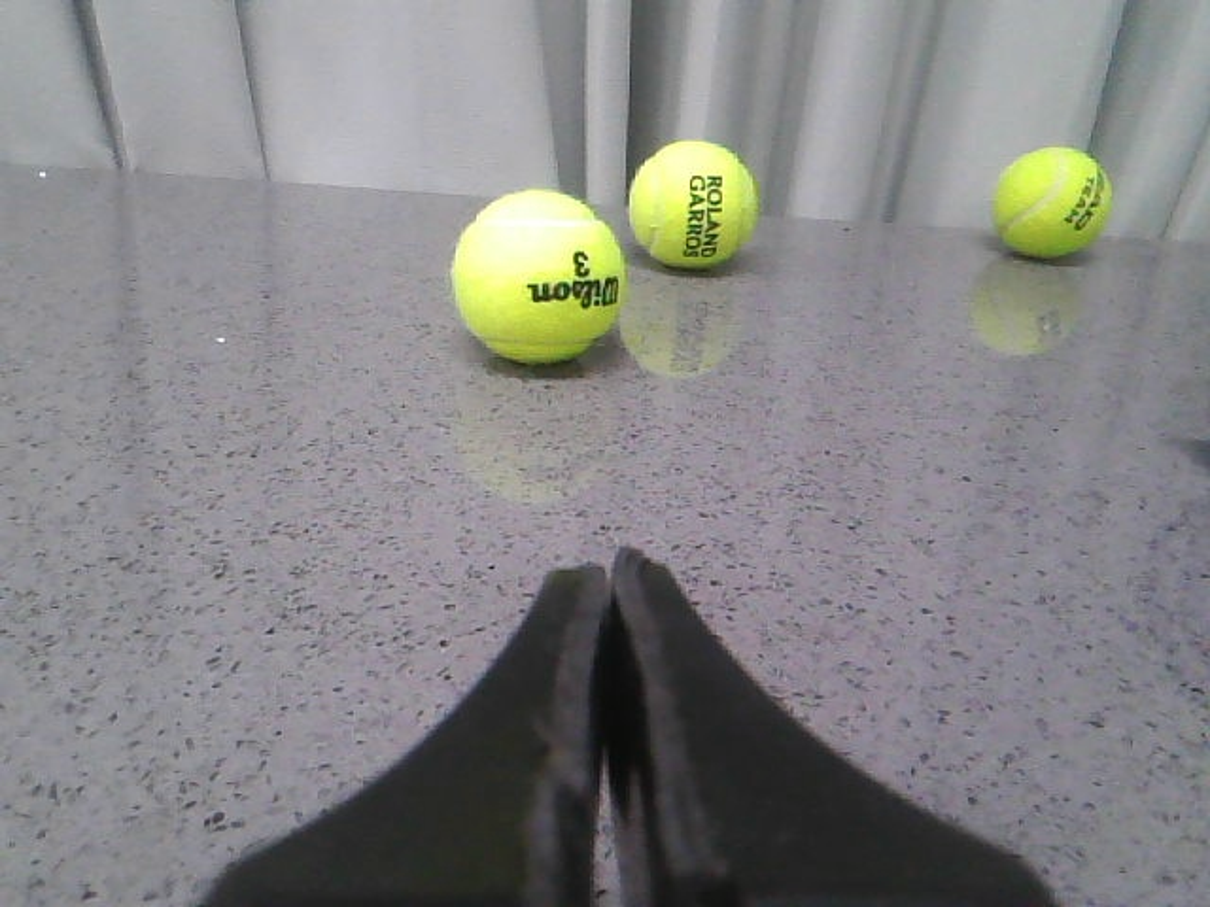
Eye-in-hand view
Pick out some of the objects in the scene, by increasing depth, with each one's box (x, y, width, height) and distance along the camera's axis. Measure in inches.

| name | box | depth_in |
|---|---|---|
| yellow tennis ball | [452, 189, 174, 176] | 13.2 |
| yellow tennis ball | [628, 140, 132, 128] | 18.2 |
| yellow tennis ball | [993, 147, 119, 112] | 20.7 |

